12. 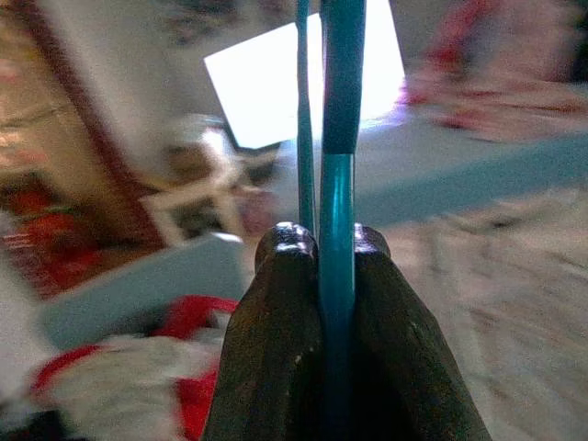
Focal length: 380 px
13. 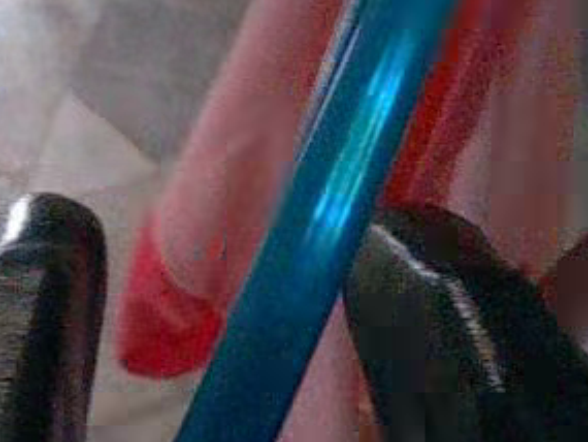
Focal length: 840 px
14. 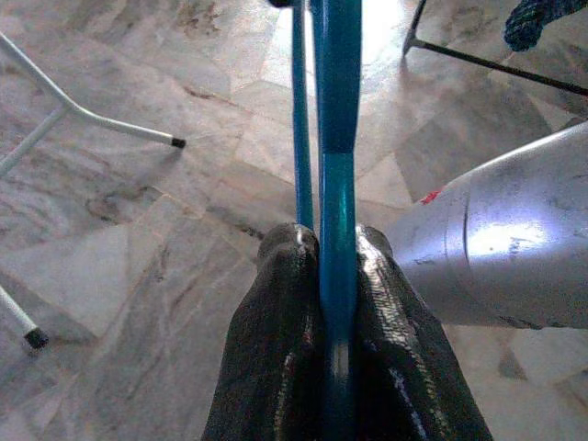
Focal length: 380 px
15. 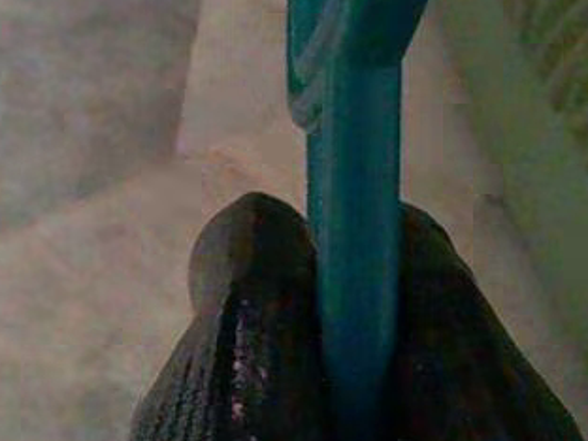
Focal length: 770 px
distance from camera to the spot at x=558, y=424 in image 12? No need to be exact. Around 32 inches
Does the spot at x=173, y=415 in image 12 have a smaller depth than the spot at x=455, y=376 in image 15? No
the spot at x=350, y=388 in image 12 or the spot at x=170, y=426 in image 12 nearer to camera The spot at x=350, y=388 in image 12
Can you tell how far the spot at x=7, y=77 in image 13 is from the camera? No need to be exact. Around 38 inches
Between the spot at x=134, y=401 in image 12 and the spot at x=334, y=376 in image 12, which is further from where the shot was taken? The spot at x=134, y=401 in image 12
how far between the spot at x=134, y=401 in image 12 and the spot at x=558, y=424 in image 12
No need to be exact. Around 36 inches
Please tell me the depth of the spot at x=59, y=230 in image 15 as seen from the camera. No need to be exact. Around 28 inches
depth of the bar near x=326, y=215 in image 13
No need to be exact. Around 3 inches
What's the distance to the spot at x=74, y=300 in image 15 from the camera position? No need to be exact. Around 27 inches
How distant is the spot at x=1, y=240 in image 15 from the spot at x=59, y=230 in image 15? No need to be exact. Around 2 inches
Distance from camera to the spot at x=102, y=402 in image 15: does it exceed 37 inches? No
